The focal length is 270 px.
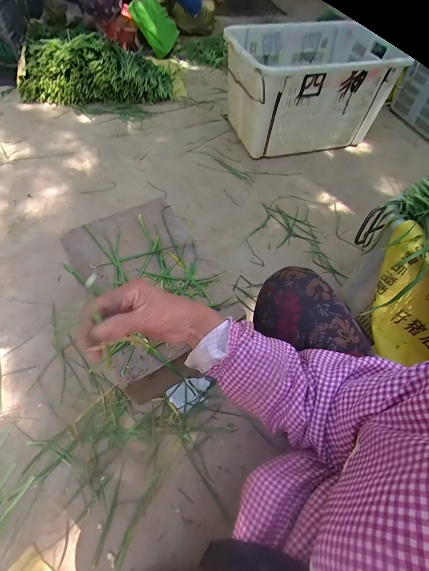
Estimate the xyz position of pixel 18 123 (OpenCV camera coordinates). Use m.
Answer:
(-0.945, -0.784, 1.318)

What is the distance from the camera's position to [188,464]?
626 millimetres

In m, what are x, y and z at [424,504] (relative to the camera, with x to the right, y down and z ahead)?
(0.122, 0.127, 0.159)

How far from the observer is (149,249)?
26.84 inches

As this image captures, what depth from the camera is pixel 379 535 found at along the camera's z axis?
6.65 inches

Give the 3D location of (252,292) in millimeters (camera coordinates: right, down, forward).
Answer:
(123, 24, 879)

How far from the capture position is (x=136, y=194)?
3.606ft

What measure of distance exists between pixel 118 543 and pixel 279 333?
555 millimetres

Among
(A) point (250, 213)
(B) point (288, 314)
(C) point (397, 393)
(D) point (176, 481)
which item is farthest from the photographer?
(A) point (250, 213)

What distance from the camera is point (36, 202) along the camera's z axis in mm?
1037

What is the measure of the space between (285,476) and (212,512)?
370mm

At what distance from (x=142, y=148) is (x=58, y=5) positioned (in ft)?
4.488

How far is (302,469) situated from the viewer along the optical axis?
0.330 meters

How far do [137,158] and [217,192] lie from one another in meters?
0.401

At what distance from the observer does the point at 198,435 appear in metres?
0.657

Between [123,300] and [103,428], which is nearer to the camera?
[123,300]

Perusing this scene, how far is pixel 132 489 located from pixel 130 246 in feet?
1.814

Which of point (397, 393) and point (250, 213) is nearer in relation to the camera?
point (397, 393)

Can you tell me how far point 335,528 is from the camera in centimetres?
20.4

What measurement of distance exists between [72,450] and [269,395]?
1.806 ft

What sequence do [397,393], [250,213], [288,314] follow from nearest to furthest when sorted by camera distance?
[397,393], [288,314], [250,213]

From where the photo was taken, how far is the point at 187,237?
705 mm

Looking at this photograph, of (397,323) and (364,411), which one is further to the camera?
(397,323)
